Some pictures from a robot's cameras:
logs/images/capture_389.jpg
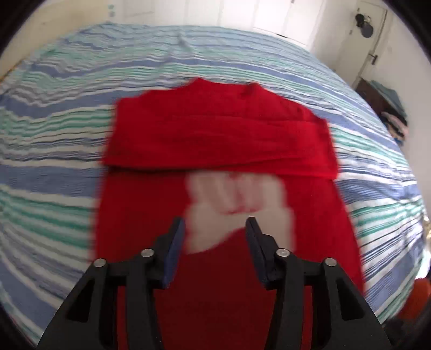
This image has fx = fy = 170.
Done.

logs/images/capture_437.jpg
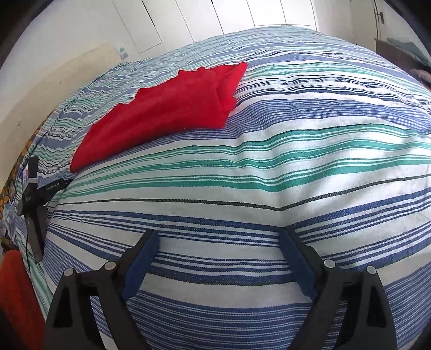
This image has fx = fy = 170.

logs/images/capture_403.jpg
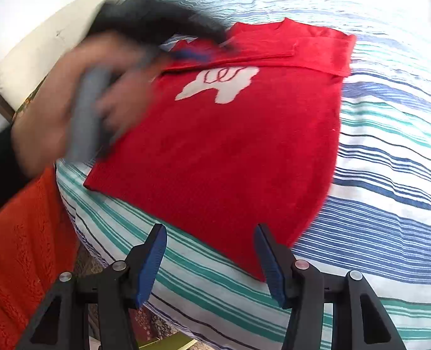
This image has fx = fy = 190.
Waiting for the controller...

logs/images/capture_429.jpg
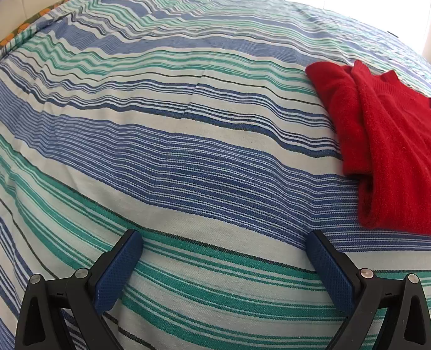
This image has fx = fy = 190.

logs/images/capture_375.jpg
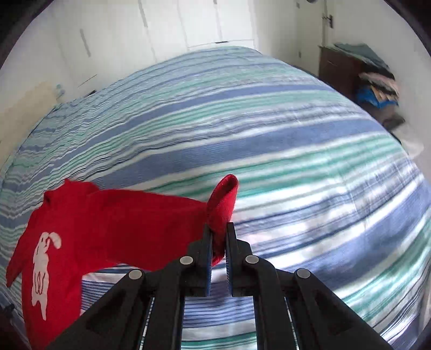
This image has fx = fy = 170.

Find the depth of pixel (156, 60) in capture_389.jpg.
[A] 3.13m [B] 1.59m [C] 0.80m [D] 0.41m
[D]
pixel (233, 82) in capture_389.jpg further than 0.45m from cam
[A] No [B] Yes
[A]
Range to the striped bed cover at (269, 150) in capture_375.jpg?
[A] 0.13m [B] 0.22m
[B]
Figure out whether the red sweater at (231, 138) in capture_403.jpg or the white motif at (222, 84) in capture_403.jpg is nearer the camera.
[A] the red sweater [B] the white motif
[A]
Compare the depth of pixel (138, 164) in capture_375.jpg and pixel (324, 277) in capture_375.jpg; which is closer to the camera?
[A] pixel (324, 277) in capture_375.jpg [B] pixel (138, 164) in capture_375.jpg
[A]
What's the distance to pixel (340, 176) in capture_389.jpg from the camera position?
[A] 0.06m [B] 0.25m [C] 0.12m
[B]
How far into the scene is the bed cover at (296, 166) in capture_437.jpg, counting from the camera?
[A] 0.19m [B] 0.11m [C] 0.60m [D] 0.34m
[B]
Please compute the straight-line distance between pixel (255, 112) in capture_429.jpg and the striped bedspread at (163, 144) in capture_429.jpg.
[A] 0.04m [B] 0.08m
[B]
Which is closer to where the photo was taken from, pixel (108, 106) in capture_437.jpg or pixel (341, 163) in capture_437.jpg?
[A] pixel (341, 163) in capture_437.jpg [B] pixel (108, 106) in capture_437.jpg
[A]
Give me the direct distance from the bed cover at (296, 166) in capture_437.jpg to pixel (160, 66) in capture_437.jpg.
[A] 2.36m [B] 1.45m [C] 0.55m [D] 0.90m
[D]
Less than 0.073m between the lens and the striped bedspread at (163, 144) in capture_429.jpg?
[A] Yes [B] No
[B]
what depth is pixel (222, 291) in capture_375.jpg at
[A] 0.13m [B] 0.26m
[A]
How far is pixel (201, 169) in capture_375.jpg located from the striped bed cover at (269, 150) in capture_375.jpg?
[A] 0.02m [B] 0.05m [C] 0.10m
[C]
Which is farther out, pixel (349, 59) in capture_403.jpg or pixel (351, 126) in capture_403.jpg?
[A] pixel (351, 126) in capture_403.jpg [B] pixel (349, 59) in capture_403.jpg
[B]
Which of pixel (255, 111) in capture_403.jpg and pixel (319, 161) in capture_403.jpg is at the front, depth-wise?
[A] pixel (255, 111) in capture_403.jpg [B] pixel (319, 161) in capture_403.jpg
[B]
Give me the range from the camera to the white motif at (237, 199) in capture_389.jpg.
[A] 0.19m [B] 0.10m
[A]
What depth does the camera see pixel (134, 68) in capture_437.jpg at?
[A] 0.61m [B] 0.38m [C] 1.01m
[C]
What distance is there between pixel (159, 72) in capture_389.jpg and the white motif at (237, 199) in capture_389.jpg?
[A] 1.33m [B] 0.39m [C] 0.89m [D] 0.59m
[B]
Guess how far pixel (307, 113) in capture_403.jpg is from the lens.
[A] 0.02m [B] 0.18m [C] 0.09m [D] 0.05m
[B]
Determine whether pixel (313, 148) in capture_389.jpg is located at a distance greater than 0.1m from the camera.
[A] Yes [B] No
[A]
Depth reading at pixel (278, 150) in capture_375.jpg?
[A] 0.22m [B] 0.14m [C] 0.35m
[A]
